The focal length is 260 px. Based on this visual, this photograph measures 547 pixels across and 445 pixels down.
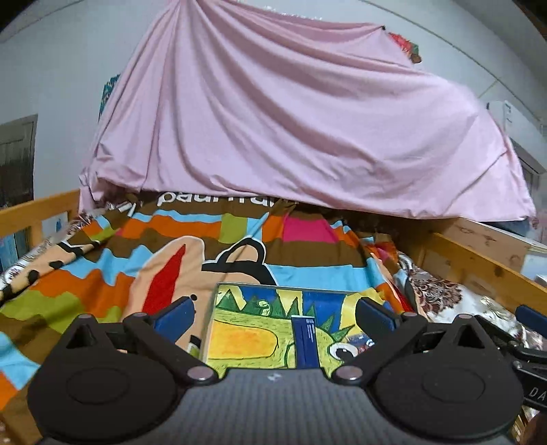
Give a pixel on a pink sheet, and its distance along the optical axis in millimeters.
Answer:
(291,120), 676 millimeters

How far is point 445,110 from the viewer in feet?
1.883

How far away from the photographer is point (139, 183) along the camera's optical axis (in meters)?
0.717

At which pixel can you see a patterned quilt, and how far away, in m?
(444, 294), 0.493 m

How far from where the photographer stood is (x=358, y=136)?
63.9 cm

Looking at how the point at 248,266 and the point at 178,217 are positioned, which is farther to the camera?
the point at 178,217

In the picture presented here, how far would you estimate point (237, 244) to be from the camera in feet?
1.835

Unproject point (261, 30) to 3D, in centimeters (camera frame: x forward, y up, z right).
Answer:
(66.3, 72.1, -4.7)

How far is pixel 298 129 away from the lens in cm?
67.7

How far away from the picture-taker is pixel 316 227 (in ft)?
2.137

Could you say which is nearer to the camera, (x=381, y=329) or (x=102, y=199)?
(x=381, y=329)

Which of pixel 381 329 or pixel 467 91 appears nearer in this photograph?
pixel 381 329

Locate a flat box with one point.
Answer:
(250,339)

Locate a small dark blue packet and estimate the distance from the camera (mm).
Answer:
(307,342), 411 mm

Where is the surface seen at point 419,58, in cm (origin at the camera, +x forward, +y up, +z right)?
(89.8, 91.9, 74.2)

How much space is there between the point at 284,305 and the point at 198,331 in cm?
18.3

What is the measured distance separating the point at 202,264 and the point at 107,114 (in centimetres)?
65.7

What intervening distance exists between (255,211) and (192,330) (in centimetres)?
34.8

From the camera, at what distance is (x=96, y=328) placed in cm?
7.2

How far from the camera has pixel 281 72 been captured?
0.680 metres

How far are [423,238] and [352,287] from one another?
1.227 feet

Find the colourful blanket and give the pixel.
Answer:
(103, 274)
